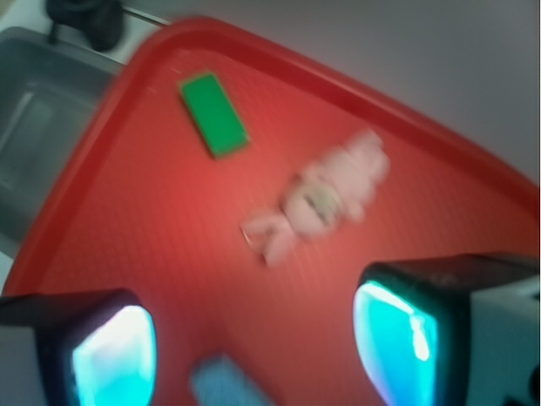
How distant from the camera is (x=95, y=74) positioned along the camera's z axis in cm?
21.8

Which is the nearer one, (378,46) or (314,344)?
(314,344)

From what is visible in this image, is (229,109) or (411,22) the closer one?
(229,109)

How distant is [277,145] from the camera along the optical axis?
21.3 centimetres

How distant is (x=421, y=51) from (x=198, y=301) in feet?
0.930

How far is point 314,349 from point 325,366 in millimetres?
14

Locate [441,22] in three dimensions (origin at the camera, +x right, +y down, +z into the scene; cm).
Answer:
(17.8, -17.8, 24.6)

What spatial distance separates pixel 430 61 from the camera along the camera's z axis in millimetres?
237

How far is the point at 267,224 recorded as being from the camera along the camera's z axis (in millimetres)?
194

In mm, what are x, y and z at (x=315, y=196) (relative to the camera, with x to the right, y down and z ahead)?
(38, -7, 183)

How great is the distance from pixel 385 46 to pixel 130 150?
0.232 metres

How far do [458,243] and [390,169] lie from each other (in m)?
0.079

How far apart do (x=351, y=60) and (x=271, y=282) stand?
194 millimetres

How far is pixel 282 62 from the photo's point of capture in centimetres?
21.1

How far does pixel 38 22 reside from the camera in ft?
0.720

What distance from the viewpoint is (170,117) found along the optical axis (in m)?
0.210

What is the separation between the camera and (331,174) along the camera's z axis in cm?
18.6

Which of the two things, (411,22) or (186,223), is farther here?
(411,22)

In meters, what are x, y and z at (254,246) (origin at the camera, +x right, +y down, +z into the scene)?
(-0.002, 0.028, 0.199)

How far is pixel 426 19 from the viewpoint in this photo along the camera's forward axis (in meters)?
0.244

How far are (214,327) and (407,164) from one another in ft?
0.629
